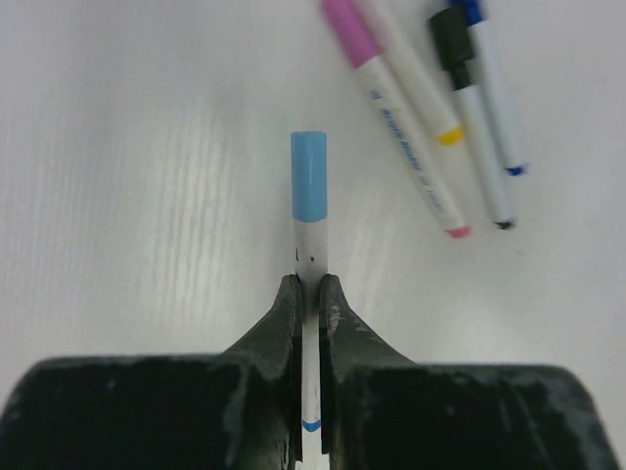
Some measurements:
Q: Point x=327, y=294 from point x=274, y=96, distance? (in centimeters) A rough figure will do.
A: 9 centimeters
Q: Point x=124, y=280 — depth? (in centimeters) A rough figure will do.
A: 18 centimeters
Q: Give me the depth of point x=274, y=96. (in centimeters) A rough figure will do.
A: 17 centimeters
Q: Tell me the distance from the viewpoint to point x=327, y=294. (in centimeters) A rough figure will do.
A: 12 centimeters
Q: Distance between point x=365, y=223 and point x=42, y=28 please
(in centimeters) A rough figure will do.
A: 16 centimeters
